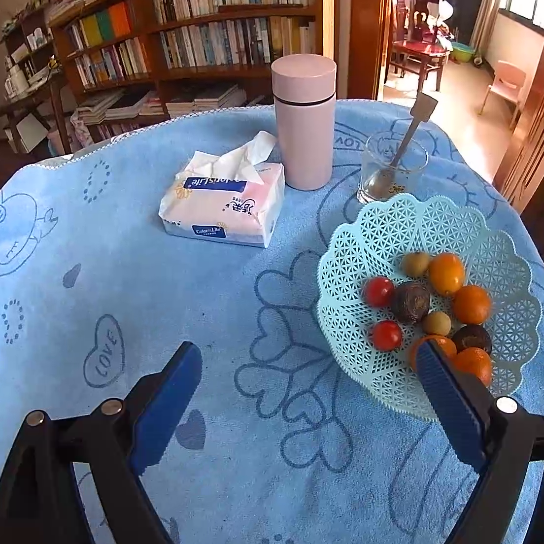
<question>Which direction word would guide someone correctly about where the tissue pack is relative to the small shiny red tomato located at [386, 334], right or left?</question>
<answer>left</answer>
<question>Reading the picture like a line of English text, which of the tissue pack or the small shiny red tomato located at [386, 334] would you reach last?</question>
<answer>the small shiny red tomato</answer>
<question>Which is safer from a crop that removes the bottom part of the photo, the tissue pack or the small shiny red tomato located at [386, 334]?</question>
<answer>the tissue pack</answer>
